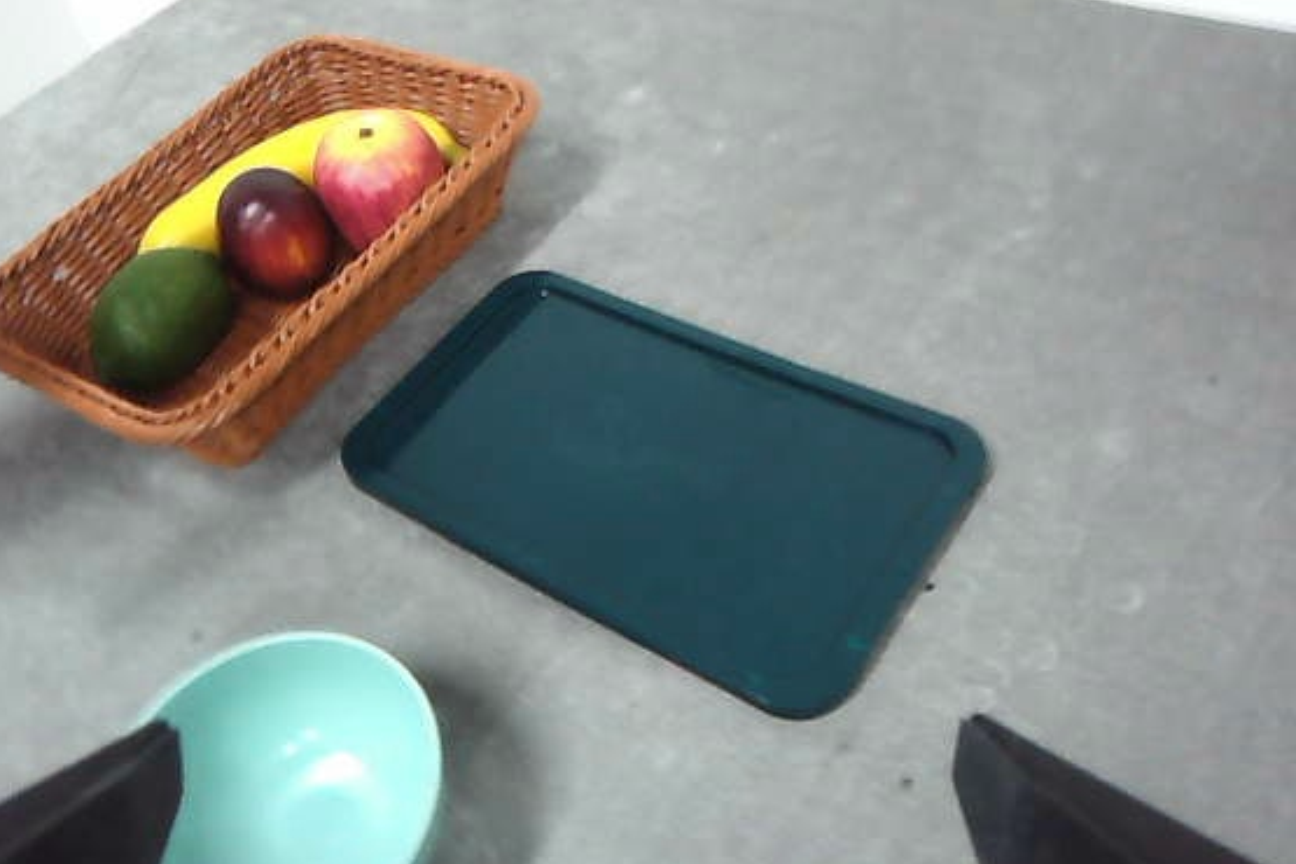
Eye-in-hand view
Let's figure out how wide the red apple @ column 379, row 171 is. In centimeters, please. 6.5 centimeters
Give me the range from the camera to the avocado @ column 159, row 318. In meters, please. 0.516 meters
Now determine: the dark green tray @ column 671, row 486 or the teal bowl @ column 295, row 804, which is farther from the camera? the dark green tray
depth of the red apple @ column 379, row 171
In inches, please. 20.6 inches
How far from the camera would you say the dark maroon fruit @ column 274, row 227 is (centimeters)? 53.3 centimeters
